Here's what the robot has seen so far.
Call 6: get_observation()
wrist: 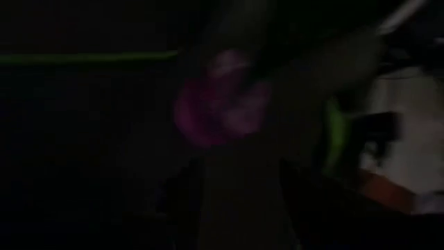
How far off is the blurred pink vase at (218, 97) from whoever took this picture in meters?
Around 0.162 metres

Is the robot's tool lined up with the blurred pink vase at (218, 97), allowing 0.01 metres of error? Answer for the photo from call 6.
No

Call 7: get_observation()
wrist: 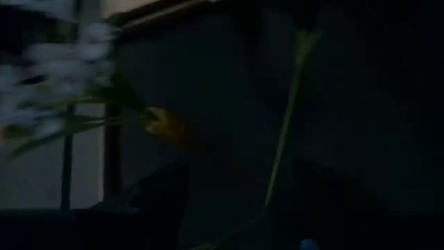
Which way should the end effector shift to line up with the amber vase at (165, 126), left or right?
Left

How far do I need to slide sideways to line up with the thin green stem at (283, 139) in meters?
Right: 0.103 metres

